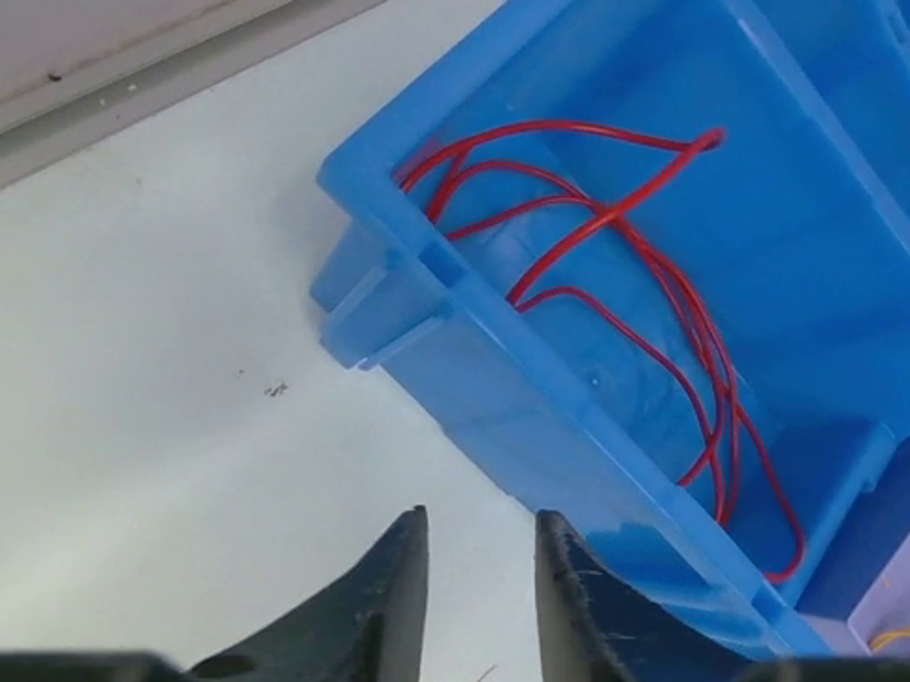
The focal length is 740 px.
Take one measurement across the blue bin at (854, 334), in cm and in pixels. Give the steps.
True span ≈ 17.6 cm
Edge pixels: (509, 490), (817, 95)
Apparent span = √((817 - 509)² + (490 - 95)²) = 501 px
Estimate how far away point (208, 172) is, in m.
0.268
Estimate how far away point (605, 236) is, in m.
0.335
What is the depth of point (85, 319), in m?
0.248
